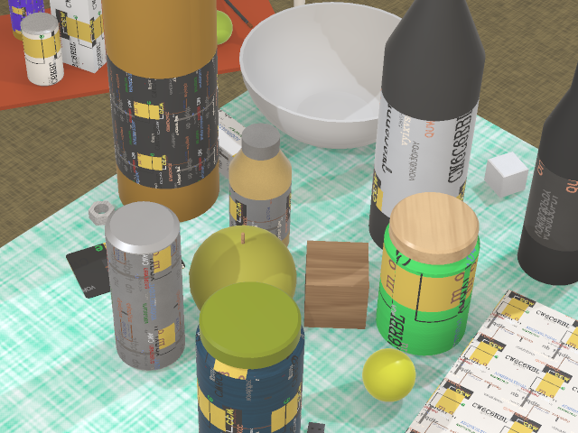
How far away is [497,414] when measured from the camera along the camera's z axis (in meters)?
0.958

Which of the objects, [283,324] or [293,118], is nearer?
[283,324]

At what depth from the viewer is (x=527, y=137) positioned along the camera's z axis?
7.771 feet

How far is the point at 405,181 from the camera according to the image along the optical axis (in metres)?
1.049

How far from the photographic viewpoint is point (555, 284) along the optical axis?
3.571ft

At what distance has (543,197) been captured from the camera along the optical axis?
103.8cm

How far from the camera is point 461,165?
1.049m

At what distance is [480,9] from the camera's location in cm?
265.1

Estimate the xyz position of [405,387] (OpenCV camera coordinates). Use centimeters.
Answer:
(8.5, 12.5, 97.6)

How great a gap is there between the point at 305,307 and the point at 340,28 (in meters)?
0.340

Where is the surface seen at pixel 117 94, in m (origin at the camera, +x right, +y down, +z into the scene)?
(-0.135, -0.097, 1.054)

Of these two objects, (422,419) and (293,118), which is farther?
(293,118)

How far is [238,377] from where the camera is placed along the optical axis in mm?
845

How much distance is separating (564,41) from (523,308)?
1639 millimetres

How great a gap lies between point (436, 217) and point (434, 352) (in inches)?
4.47

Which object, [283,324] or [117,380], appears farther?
[117,380]

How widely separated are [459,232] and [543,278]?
154mm
